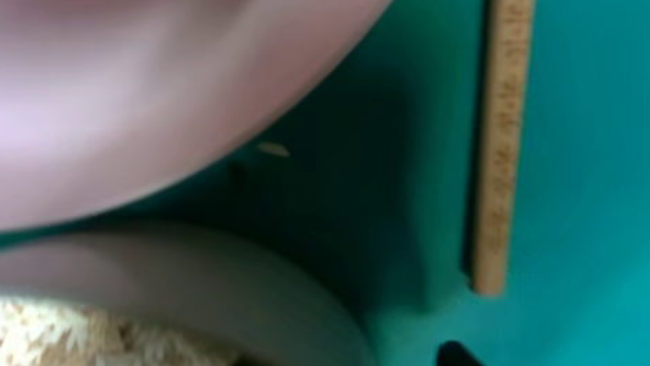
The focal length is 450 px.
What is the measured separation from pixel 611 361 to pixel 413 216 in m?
0.068

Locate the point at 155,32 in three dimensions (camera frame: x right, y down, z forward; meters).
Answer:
(-0.031, -0.028, 0.087)

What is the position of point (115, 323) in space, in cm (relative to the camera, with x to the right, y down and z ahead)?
(-4.3, 2.9, 9.5)

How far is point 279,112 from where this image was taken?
0.303 ft

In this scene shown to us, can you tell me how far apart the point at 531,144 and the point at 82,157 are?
0.295 ft

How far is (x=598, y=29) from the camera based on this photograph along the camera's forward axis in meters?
0.085

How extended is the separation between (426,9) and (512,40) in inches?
0.68

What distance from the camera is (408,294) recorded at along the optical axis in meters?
0.105

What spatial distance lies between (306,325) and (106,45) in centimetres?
6.6

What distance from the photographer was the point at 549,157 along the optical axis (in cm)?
9.3

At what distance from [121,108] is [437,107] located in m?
0.061

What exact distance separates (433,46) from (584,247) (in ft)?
0.191

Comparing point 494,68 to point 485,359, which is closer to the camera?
point 494,68

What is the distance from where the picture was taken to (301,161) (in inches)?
3.80

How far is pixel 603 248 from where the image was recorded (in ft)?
0.325

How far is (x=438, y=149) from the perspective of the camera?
3.69 inches

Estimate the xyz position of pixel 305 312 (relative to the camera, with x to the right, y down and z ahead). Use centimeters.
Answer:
(-0.4, 2.7, 9.4)

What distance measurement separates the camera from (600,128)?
9.1 centimetres

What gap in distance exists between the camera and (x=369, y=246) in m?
0.102
